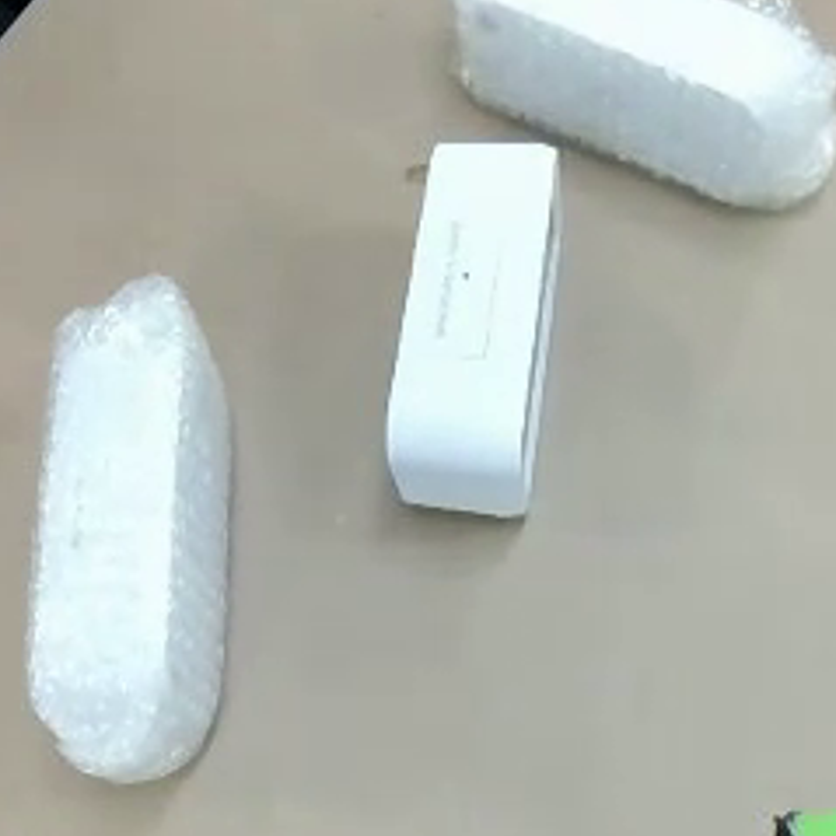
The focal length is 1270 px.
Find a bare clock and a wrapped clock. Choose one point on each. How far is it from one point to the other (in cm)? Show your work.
Bare clock: at (477, 320), depth ≈ 43.7 cm
Wrapped clock: at (131, 533), depth ≈ 41.7 cm
Gap across the image ≈ 13.9 cm
Depth gap = 43.7 - 41.7 = 2.0 cm
Straight-line distance = √(gap across the image² + depth gap²) = √(13.9² + 2.0²) = 14.0 cm
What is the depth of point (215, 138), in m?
0.565
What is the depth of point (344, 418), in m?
0.509
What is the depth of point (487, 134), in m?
0.547
